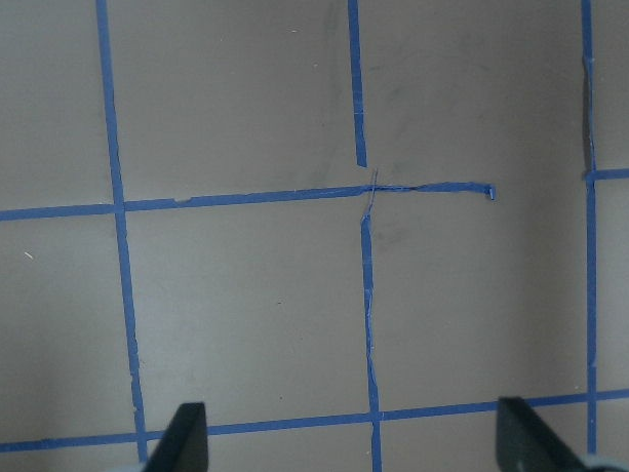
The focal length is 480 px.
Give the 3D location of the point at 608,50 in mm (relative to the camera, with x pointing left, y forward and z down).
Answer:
(-300, 485, -189)

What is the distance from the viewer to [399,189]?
0.487 metres

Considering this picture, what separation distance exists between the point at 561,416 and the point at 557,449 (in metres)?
0.484

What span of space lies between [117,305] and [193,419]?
1.273 feet

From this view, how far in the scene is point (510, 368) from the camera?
0.513 metres

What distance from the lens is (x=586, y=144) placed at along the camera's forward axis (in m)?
0.494

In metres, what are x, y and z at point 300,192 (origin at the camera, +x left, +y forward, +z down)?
(0.015, 0.482, -0.044)

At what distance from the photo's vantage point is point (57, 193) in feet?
1.537

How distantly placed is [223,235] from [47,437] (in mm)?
281

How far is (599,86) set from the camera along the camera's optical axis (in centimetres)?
48.9

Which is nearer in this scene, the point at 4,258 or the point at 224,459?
the point at 4,258

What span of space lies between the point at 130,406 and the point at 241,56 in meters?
0.374

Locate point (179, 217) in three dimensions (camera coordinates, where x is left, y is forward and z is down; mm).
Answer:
(136, 478, -19)

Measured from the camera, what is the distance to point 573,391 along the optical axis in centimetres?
52.0

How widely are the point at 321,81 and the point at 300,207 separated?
0.415 ft

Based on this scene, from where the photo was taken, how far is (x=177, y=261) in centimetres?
48.2

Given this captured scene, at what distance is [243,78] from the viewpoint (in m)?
0.468

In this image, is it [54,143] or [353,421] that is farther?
[353,421]

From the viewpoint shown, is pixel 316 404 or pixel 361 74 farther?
pixel 316 404

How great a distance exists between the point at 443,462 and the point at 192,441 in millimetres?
469

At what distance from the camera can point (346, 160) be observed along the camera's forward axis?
48.2 cm
